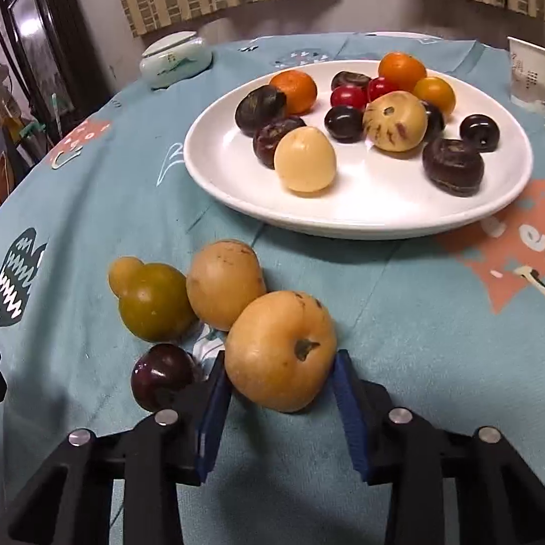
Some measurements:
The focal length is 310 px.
Operator: If an object at the centre and the white oval plate located at 378,197 were listed from right to left, would the white oval plate located at 378,197 be listed after or before the centre object?
(A) before
(B) after
Robot: A
Operator: Should a rope on the white oval plate located at 378,197 be pulled leftwards to centre it in the frame?
(A) no
(B) yes
Robot: B
